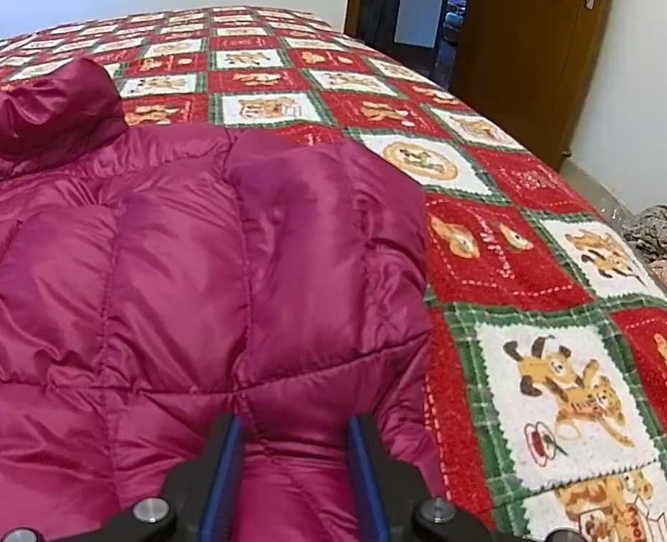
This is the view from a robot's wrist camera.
Is the spot at <144, 453> nearer the camera than the spot at <318, 53> is?
Answer:
Yes.
What's the as-the-crow-flies distance from the spot at <362, 392> to the spot at <339, 45>?
Answer:
~621 mm.
Which of the spot at <339, 45> or the spot at <79, 10> is the shorter distance from the camera?
Answer:
The spot at <339, 45>.
Let me know how far beyond the spot at <442, 424> the spot at <231, 72> sits along the viewing direction.
Answer:
~301 mm.
Is the spot at <362, 392> in excess of 230 mm from the lens?
Answer:
No.
Estimate, in the real 3D scene, the distance from the spot at <144, 453> to the spot at <318, 53>.
Answer:
~554 mm.
